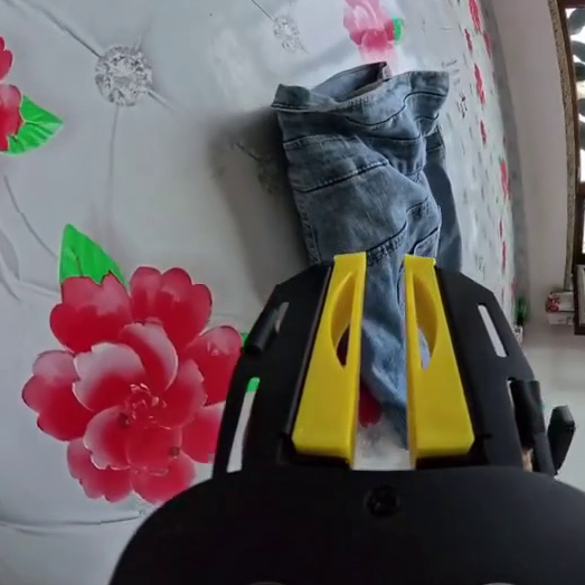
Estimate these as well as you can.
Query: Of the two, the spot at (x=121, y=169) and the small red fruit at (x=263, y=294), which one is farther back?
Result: not visible
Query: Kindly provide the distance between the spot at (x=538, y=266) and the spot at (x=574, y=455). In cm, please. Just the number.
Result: 129.6
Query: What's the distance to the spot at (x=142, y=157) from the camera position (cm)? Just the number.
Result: 15.7
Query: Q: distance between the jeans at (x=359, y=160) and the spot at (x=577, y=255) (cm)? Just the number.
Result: 241.1
